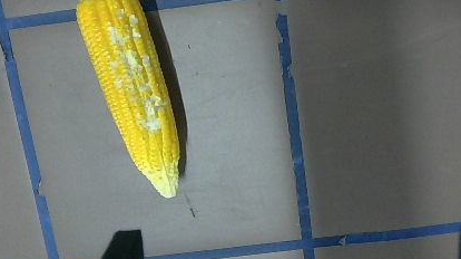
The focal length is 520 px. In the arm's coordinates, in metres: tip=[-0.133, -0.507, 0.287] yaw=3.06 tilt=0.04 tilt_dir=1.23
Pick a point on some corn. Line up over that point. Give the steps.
Corn: pixel (111, 18)
Spot straight below the gripper: (276, 70)
Gap right in the image ≈ -0.126 m
Gap up in the image ≈ 0.052 m
Image right, in the arm's axes = (cos(yaw), sin(yaw)) = (cos(3.06), sin(3.06)) = (-0.997, 0.082)
Image up, in the arm's axes = (-sin(yaw), cos(yaw)) = (-0.082, -0.997)
Move = gap right × image right + gap up × image up = -0.126 × (-0.997, 0.082) + 0.052 × (-0.082, -0.997) = (0.121, -0.062) m
Goal = tip + move = (-0.133, -0.507) + (0.121, -0.062) = (-0.012, -0.569) m
Length of the move = √(0.121² + (-0.062)²) = 0.136 m
Already lined up (within 0.02 m)? 0.136 ≥ 0.02, so no
